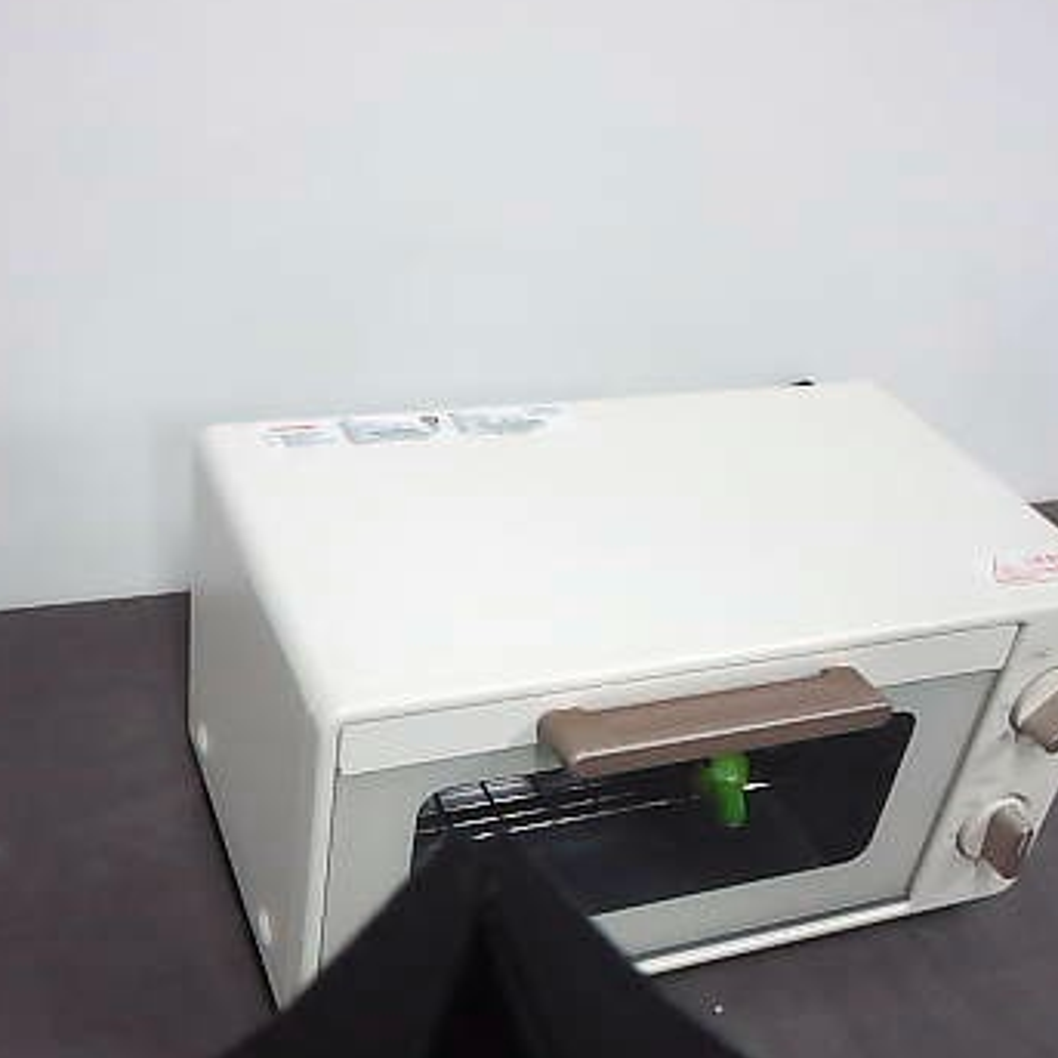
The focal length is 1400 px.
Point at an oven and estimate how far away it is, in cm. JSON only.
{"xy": [655, 661], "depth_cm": 50.9}
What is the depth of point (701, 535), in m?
0.589
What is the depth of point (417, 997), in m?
0.096
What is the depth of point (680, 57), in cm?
78.7
